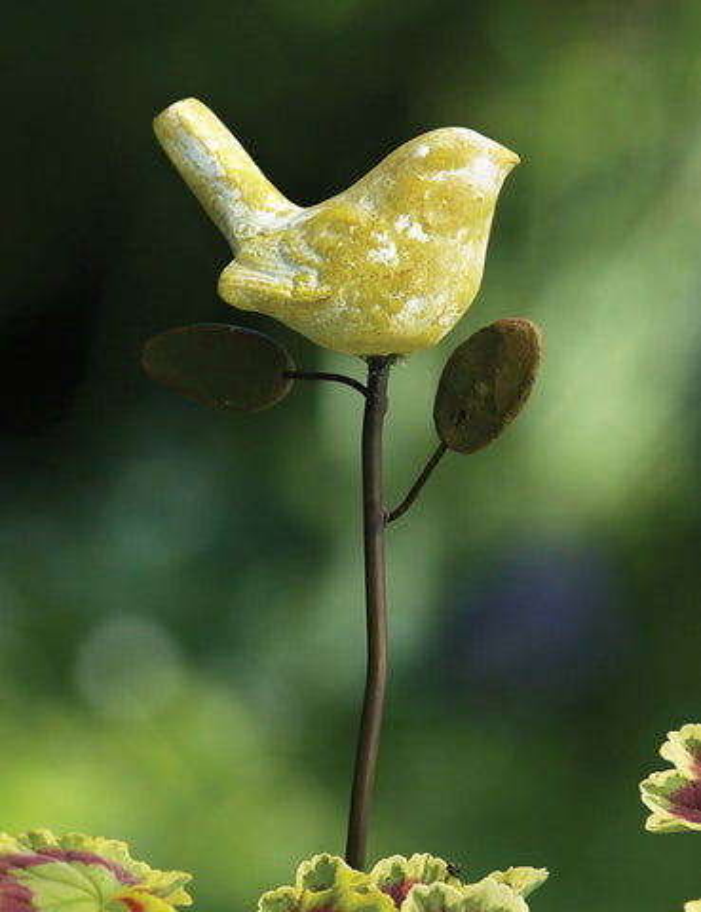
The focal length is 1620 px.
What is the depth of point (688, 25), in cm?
51.5
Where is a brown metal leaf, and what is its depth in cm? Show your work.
Location: (221, 365)
Edge pixels: (143, 352), (291, 380)
Apparent size = √((291 − 143)² + (380 − 352)²) = 151 px
True size ≈ 4.0 cm
Depth = focal length × true size ÷ apparent size = 1620 × 4.0 ÷ 151 = 42.9 cm
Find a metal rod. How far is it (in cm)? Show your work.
Location: (373, 608)
Edge pixels: (361, 867), (380, 358)
Apparent size = √((380 − 361)² + (867 − 358)²) = 509 px
True size ≈ 13.0 cm
Depth = focal length × true size ÷ apparent size = 1620 × 13.0 ÷ 509 = 41.4 cm
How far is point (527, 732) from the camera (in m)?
0.529
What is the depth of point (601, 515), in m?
0.526
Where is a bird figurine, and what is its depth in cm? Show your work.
Location: (348, 236)
Edge pixels: (173, 164), (481, 263)
Apparent size = √((481 − 173)² + (263 − 164)²) = 324 px
True size ≈ 7.9 cm
Depth = focal length × true size ÷ apparent size = 1620 × 7.9 ÷ 324 = 39.5 cm
